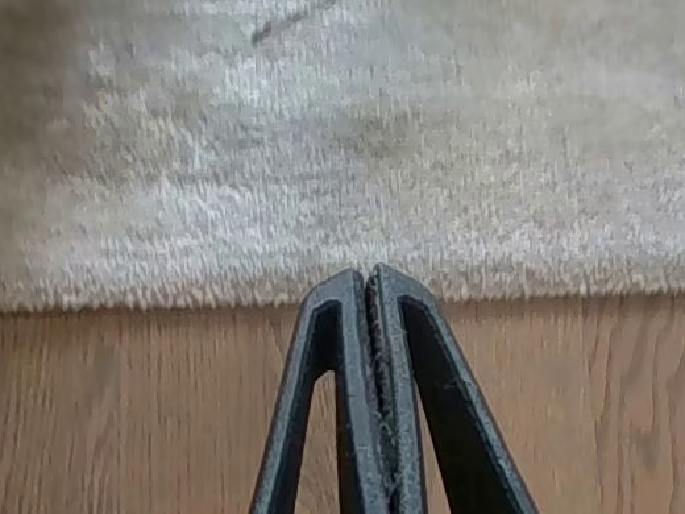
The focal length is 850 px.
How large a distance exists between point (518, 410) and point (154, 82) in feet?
1.34

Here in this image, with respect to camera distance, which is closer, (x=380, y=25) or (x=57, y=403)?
(x=57, y=403)

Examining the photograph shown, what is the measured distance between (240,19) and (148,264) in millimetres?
234

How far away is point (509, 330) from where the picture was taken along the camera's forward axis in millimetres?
676

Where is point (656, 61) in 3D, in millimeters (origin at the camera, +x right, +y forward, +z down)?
(263, 746, -163)

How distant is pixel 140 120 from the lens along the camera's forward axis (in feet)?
2.38

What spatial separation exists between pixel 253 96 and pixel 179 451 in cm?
30.3

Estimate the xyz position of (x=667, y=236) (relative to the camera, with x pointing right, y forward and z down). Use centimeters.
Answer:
(25.8, 69.8, -1.5)

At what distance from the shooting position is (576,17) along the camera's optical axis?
2.487ft

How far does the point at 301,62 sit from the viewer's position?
0.74 m

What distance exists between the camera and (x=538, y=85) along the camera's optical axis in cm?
73.7

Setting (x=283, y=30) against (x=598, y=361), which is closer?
(x=598, y=361)

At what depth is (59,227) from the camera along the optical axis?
2.278ft

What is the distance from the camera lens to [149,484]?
0.64 m

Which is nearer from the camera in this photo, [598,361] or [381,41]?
[598,361]

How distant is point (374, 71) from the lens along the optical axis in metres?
0.74

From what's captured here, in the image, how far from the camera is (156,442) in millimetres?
649

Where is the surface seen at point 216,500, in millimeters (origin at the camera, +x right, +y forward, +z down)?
(-98, 635, 187)

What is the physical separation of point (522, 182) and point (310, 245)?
181 millimetres

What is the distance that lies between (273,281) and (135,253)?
116mm

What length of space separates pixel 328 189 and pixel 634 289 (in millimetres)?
256
